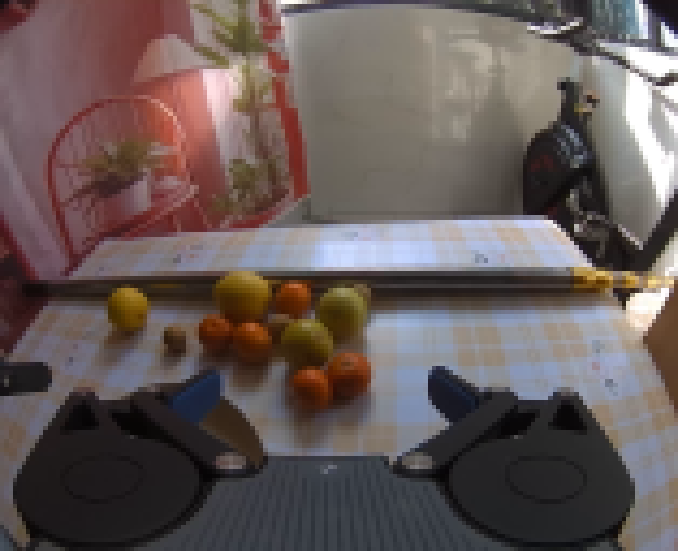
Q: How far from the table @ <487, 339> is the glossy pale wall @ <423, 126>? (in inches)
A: 46.6 inches
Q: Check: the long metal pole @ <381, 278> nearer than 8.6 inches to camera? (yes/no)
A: No
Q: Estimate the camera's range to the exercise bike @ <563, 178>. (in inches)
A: 29.4 inches
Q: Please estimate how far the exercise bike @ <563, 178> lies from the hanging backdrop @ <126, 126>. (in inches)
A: 50.1 inches
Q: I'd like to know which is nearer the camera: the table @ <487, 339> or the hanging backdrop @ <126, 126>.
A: The table
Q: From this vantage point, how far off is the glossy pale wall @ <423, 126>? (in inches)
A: 45.2 inches
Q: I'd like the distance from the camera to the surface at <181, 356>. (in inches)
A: 12.2 inches
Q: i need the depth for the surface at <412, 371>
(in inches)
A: 10.4 inches
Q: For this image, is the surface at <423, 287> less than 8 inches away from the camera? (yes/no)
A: No
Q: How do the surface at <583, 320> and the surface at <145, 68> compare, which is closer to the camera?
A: The surface at <583, 320>
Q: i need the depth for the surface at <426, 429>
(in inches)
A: 8.7 inches
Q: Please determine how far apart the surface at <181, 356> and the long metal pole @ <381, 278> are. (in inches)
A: 9.0 inches
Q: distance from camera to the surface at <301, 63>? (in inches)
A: 39.8 inches
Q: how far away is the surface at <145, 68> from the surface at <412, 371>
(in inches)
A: 34.9 inches
